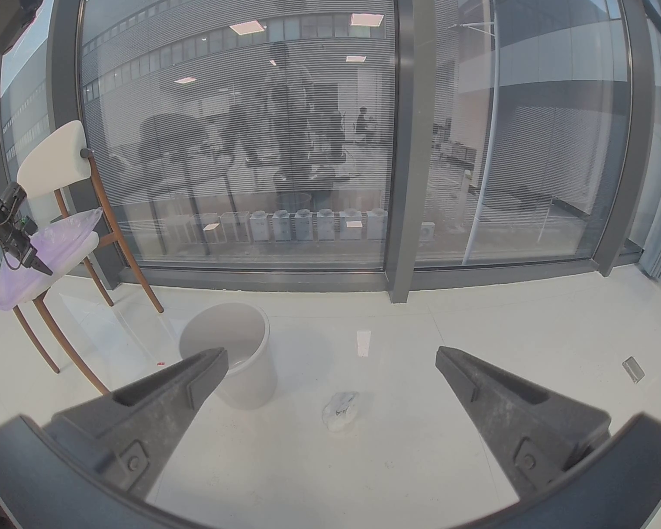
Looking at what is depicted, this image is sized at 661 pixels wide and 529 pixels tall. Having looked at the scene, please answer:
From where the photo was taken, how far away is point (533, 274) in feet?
3.21

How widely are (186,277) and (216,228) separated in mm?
288

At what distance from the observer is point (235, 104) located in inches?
24.88

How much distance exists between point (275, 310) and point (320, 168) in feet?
1.86

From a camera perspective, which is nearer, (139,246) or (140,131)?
(140,131)

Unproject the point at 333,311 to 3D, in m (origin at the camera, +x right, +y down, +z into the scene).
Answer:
(0.010, 0.184, 0.870)

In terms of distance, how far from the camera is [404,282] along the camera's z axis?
33.79 inches

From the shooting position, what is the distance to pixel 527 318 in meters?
0.78

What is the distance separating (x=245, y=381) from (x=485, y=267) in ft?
3.66

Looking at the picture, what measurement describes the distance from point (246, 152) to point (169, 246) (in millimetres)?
635

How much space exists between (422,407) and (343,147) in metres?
0.85

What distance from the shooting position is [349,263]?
981 mm

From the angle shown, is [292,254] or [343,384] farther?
[292,254]

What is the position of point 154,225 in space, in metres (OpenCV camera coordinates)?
(-0.851, -0.171, 0.899)

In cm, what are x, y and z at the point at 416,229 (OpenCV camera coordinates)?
(29.3, -11.4, 72.5)

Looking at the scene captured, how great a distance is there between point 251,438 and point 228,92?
1.06 m

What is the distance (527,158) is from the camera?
0.71 meters

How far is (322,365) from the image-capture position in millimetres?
665

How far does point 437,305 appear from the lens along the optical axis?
35.32 inches

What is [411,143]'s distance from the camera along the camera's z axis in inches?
21.81

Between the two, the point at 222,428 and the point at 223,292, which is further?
the point at 223,292
